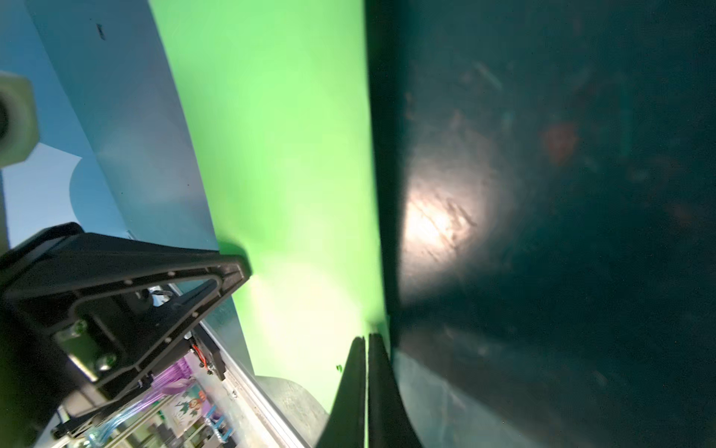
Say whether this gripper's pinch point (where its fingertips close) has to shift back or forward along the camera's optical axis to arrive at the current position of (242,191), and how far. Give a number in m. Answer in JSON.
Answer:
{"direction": "forward", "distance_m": 0.025}

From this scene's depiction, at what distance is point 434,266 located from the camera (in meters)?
0.072

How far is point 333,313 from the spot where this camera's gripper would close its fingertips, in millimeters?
23

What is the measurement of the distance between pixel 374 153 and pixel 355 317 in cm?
6.7

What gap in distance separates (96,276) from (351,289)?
10.5 cm

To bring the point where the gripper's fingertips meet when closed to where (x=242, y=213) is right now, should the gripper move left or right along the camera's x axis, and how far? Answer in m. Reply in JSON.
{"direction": "left", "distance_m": 0.060}

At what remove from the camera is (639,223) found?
4.3 centimetres

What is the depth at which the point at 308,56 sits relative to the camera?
0.065m

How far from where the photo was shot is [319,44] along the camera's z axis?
62 millimetres

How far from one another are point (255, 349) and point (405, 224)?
19.6 cm

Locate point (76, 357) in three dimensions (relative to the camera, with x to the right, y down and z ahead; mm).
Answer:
(-115, 57, 102)

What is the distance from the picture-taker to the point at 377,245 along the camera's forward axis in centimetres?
8.3

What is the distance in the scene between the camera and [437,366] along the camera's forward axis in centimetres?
8.6

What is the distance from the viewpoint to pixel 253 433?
1.290ft

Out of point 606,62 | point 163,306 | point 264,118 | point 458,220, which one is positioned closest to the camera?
point 606,62

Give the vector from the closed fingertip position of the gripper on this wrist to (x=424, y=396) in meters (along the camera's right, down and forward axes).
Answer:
(0.026, 0.017, 0.002)

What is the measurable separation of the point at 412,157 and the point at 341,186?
2.6 centimetres

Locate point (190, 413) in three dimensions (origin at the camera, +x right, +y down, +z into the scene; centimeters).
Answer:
(-45.6, 51.3, 67.3)

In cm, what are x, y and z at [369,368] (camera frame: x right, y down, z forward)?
(0.3, 4.5, 7.6)

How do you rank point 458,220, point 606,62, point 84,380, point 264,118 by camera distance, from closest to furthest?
1. point 606,62
2. point 458,220
3. point 264,118
4. point 84,380

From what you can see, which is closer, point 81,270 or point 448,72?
point 448,72

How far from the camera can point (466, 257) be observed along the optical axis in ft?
0.213

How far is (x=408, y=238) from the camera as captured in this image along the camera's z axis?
0.074 meters

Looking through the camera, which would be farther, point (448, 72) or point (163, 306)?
point (163, 306)

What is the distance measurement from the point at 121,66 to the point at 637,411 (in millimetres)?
297

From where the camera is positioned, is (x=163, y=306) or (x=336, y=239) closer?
(x=336, y=239)
